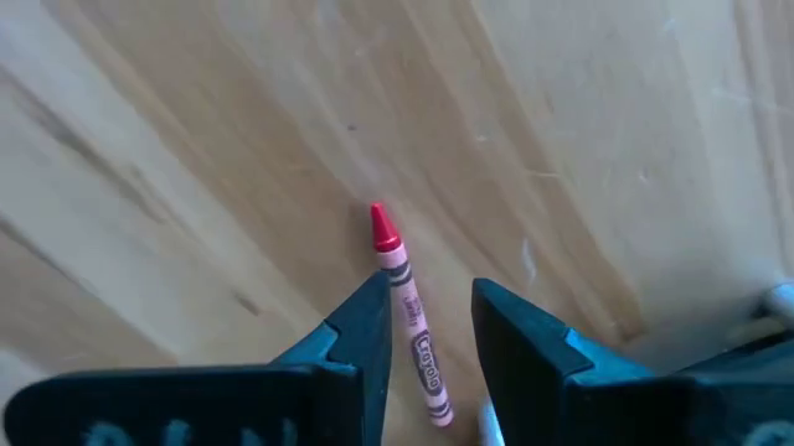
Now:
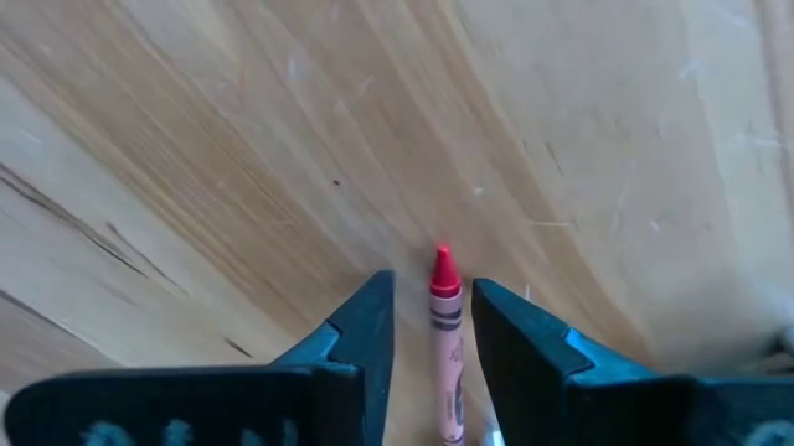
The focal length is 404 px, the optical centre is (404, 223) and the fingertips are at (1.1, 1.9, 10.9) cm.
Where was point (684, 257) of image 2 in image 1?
[671, 214]
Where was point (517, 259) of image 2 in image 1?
[517, 211]
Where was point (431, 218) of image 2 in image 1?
[437, 167]
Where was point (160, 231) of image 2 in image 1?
[181, 175]
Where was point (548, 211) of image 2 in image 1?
[545, 161]
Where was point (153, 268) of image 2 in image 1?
[170, 214]
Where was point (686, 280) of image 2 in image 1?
[674, 238]
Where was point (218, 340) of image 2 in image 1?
[226, 293]
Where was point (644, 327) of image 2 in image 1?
[636, 287]
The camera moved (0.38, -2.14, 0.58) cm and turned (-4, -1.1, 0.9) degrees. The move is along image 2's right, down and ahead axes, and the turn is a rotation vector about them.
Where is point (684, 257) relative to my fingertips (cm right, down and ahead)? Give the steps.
Same point in image 1: (671, 214)
Lens distortion: small
Corrected for the turn = (671, 214) rotated by (4, 1.1, -0.9) degrees = (683, 181)
Parallax in y = 181 − 257 = -76 px
Pixels from centre = 181 − 223 = -42 px
Depth = (focal length × move down − pixels from centre × move ahead) ÷ parallax = (404 × (-2.14) − (-42) × 0.58) ÷ (-76) = (-864.56 − (-24.36)) ÷ (-76) = -840.2 ÷ (-76) = 11.1 cm
Right of the camera = (x − centre x) × depth ÷ focal length = (684 − 404) × 11.1 ÷ 404 = 7.7 cm
Down from the camera = (y − centre y) × depth ÷ focal length = (257 − 223) × 11.1 ÷ 404 = 0.9 cm
From the fingertips = (right, down, depth) − fingertips = (7.7, 0.9, 11.1) − (1.1, 1.9, 10.9) = (6.6, -1.0, 0.2) cm
If I closed now, would that point be between the fingertips? no
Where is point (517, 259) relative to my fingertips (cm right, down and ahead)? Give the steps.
Same point in image 1: (517, 211)
Lens distortion: small
Corrected for the turn = (517, 211) rotated by (4, 1.1, -0.9) degrees = (526, 181)
Parallax in y = 181 − 259 = -78 px
Pixels from centre = 181 − 223 = -42 px
Depth = (focal length × move down − pixels from centre × move ahead) ÷ parallax = (404 × (-2.14) − (-42) × 0.58) ÷ (-78) = (-864.56 − (-24.36)) ÷ (-78) = -840.2 ÷ (-78) = 10.8 cm
Right of the camera = (x − centre x) × depth ÷ focal length = (517 − 404) × 10.8 ÷ 404 = 3.0 cm
Down from the camera = (y − centre y) × depth ÷ focal length = (259 − 223) × 10.8 ÷ 404 = 1.0 cm
From the fingertips = (right, down, depth) − fingertips = (3.0, 1.0, 10.8) − (1.1, 1.9, 10.9) = (1.9, -0.9, -0.1) cm
If I closed now, would that point be between the fingertips? yes
